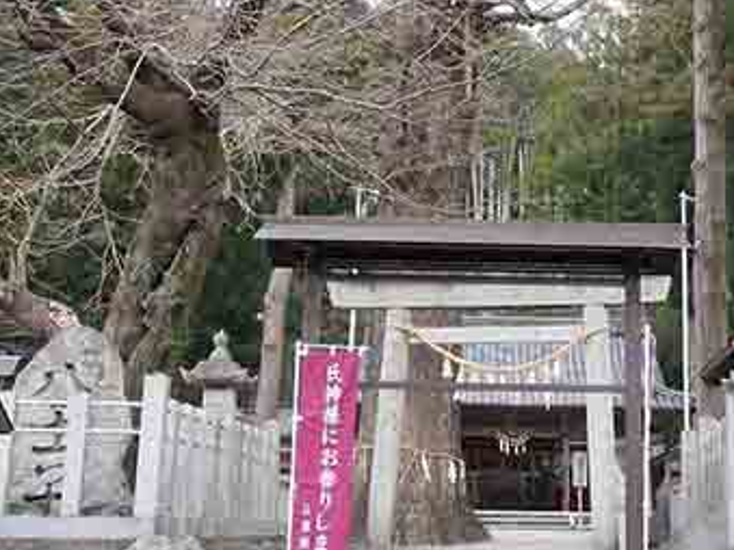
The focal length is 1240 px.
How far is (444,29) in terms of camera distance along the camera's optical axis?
12.6m

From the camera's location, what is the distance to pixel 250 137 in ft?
37.2

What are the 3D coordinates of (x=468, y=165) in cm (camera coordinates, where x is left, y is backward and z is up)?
(-147, -1771, 157)

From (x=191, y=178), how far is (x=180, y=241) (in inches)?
26.2

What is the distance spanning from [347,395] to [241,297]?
17225mm

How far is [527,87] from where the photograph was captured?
21.7 meters

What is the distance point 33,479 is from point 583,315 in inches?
392

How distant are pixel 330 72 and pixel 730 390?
5.82 meters

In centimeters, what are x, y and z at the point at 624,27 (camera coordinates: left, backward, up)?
(-547, -2577, 528)

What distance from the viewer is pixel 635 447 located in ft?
28.7

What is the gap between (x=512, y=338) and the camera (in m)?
18.7

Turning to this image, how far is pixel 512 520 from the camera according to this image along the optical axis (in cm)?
2759

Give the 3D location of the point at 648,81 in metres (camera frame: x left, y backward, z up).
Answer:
(-5.80, -24.99, 4.00)

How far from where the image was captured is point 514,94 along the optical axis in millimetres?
19541

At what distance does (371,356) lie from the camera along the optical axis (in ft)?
67.9

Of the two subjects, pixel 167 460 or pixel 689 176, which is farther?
pixel 689 176

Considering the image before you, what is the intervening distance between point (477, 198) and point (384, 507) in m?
7.25

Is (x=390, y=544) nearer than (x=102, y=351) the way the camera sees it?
No

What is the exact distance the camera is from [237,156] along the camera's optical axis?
41.9ft

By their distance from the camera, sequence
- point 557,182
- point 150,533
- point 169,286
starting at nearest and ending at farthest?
point 150,533
point 169,286
point 557,182

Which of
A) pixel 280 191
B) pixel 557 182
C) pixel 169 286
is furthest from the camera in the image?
pixel 557 182

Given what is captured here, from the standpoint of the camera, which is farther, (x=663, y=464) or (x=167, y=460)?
(x=663, y=464)

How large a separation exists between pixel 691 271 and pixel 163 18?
12131mm
